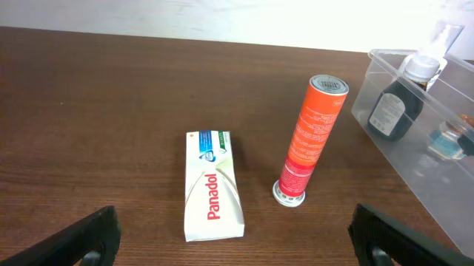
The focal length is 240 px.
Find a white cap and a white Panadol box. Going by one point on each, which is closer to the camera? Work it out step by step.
White cap: at (422, 67), depth ≈ 27.5 cm
White Panadol box: at (212, 207), depth ≈ 21.1 cm
Compare the depths: 21.1 < 27.5
Closer to the camera: white Panadol box
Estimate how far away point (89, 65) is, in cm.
43.3
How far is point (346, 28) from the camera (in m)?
0.551
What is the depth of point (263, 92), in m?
0.412
